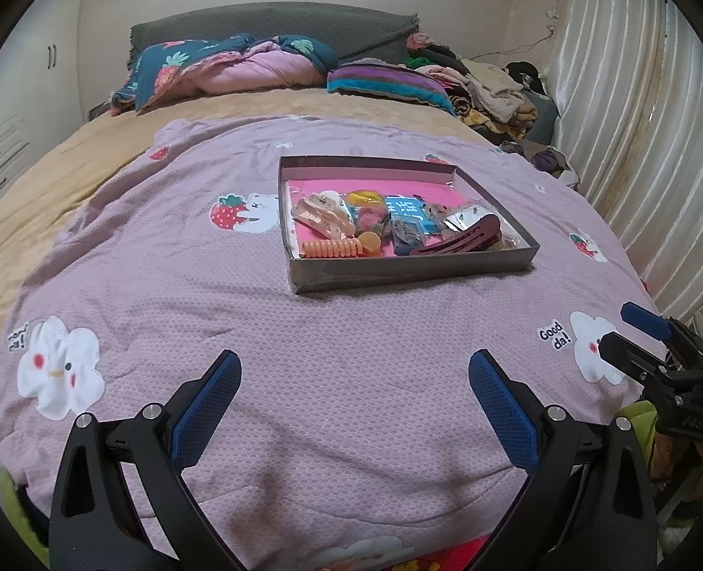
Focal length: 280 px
3D dist point x=259, y=88 to point x=487, y=175: 1.090 m
line length point x=489, y=111 to point x=417, y=332: 1.835 m
distance from camera to the dark maroon clip: 0.277 m
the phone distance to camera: No phone visible
